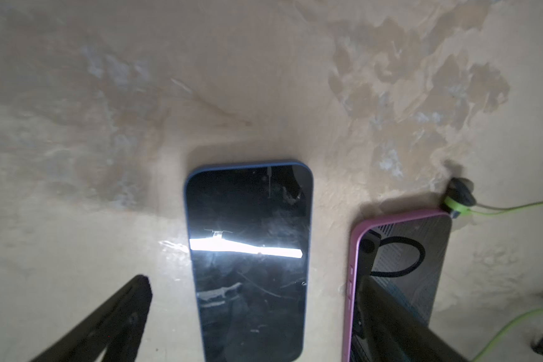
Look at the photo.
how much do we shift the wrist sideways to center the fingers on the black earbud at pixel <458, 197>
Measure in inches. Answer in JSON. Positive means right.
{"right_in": 5.3}

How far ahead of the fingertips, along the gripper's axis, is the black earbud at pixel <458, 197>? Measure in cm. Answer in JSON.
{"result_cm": 5.6}

